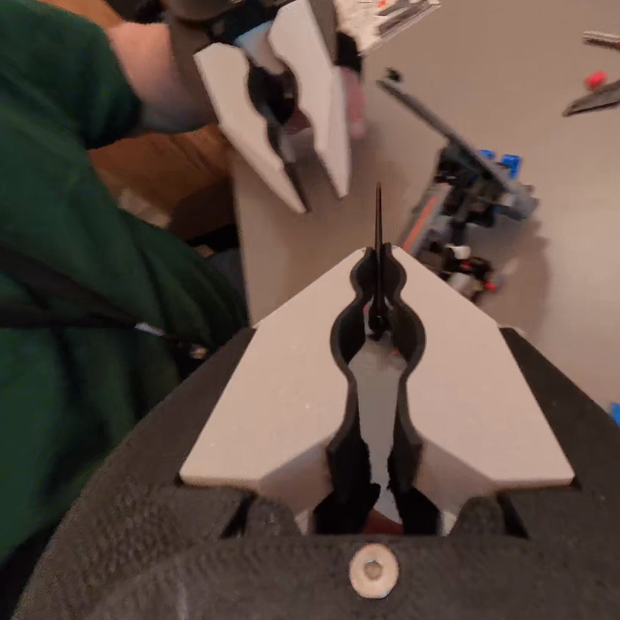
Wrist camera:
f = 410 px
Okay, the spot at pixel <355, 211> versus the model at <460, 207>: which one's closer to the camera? model at <460, 207>
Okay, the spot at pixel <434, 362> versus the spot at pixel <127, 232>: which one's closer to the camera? spot at pixel <434, 362>
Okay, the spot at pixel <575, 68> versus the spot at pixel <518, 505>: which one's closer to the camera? spot at pixel <518, 505>
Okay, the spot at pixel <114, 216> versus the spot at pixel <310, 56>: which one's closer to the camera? spot at pixel <310, 56>
